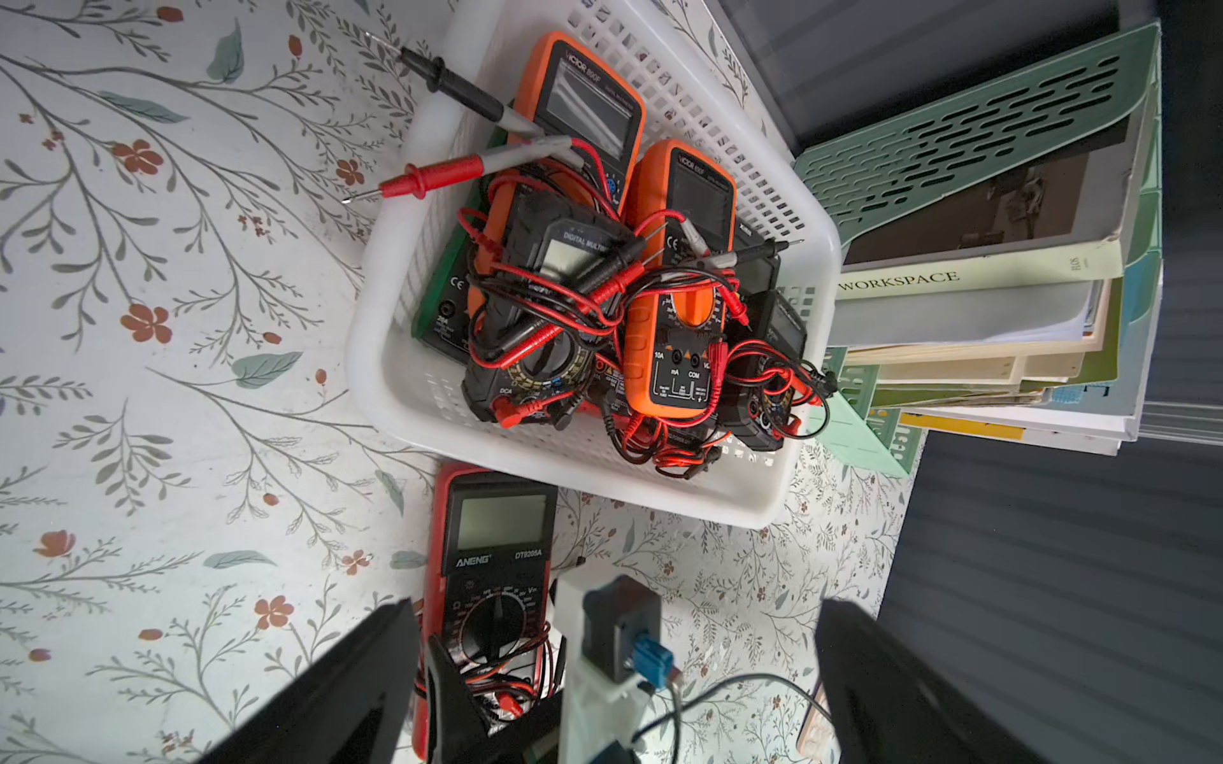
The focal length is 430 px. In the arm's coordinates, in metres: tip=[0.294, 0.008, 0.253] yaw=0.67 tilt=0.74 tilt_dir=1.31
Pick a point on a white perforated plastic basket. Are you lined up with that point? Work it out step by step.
White perforated plastic basket: pixel (494, 35)
Going straight down, the gripper lands at: (403, 446)
Offset right in the picture ~ 0.029 m
Offset up in the picture ~ 0.204 m
Picture right, in the arm's axes = (cos(yaw), sin(yaw)) = (cos(0.67), sin(0.67)) = (0.784, 0.621)
Picture up, in the arm's axes = (-sin(yaw), cos(yaw)) = (-0.621, 0.784)
Move = offset right * picture right + offset up * picture up = 0.029 * (0.784, 0.621) + 0.204 * (-0.621, 0.784) = (-0.104, 0.178) m
Target = tip + move = (0.294, 0.008) + (-0.104, 0.178) = (0.190, 0.186) m
Length of the move = sqrt((-0.104)**2 + 0.178**2) = 0.206 m
Lined up (within 0.02 m)? 0.206 >= 0.02, so no
